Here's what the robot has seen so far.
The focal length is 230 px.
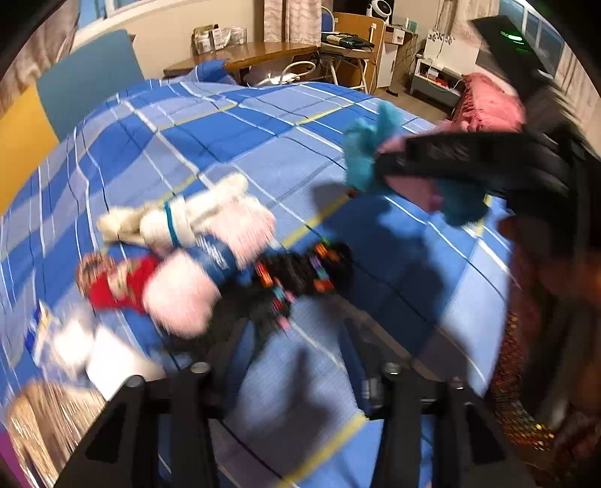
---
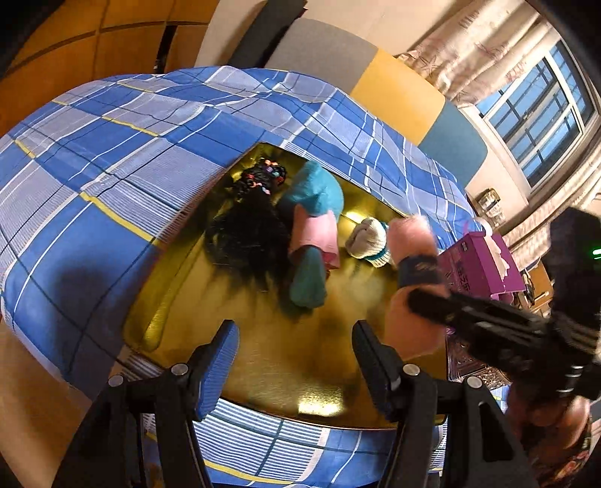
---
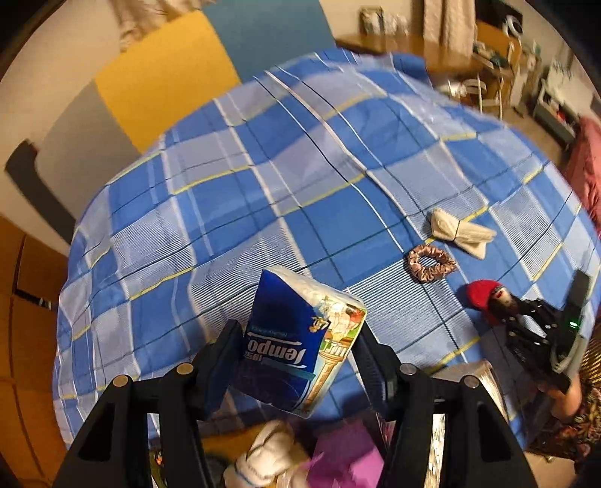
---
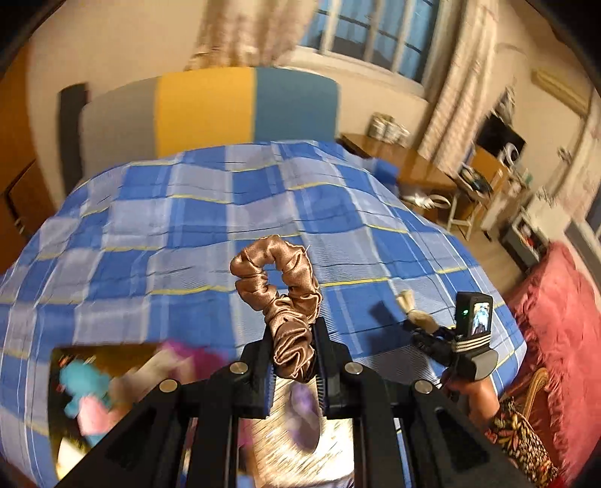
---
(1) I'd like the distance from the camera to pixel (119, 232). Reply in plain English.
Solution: Maybe 456 millimetres.
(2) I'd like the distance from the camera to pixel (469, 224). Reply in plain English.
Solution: 1608 millimetres, roughly.
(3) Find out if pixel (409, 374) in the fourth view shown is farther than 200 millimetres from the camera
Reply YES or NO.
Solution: YES.
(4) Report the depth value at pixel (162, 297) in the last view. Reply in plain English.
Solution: Looks like 372 millimetres.
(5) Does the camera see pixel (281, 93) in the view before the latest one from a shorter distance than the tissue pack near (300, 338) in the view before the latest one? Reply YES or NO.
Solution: NO.
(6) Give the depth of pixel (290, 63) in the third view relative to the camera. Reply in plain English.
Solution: Its depth is about 489 millimetres.
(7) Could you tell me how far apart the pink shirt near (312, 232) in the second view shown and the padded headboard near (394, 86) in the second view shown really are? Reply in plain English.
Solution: Around 956 millimetres.
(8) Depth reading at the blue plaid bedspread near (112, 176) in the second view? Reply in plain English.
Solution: It's about 203 millimetres away.
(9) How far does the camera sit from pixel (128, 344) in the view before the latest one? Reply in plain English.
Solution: Approximately 329 millimetres.
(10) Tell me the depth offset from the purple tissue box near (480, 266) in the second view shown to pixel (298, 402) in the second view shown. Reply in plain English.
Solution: Something like -37 millimetres.
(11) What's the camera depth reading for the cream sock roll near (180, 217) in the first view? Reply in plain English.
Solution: Roughly 184 millimetres.
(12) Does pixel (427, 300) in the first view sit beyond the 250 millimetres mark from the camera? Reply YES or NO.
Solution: NO.
